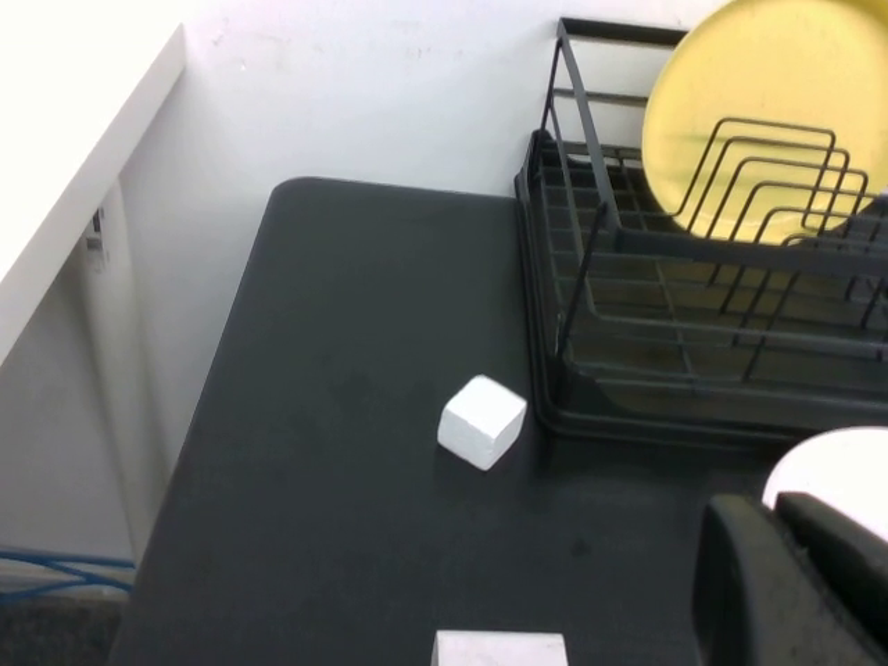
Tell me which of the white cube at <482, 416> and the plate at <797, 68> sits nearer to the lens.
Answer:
the white cube
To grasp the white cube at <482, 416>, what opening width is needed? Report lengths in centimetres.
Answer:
4.4 cm
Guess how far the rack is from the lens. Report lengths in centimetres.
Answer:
51.8 cm
